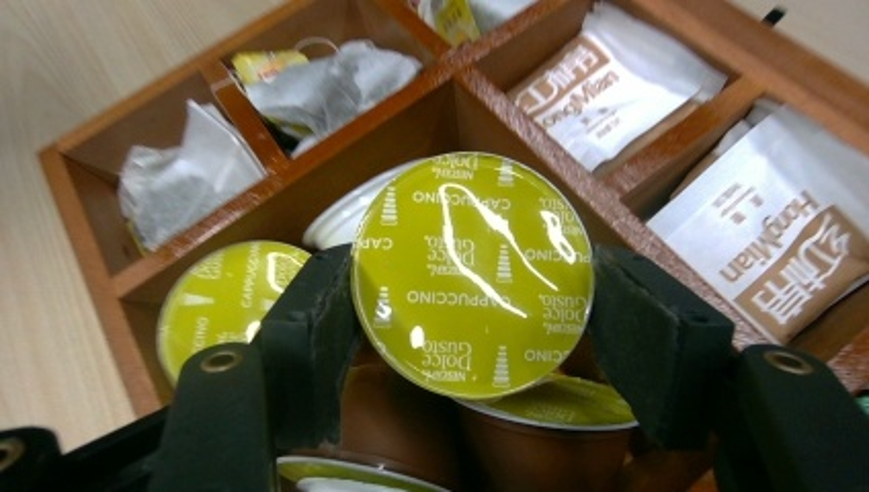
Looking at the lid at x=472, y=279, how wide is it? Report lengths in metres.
Around 0.047 meters
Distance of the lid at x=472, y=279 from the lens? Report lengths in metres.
Around 0.085 meters
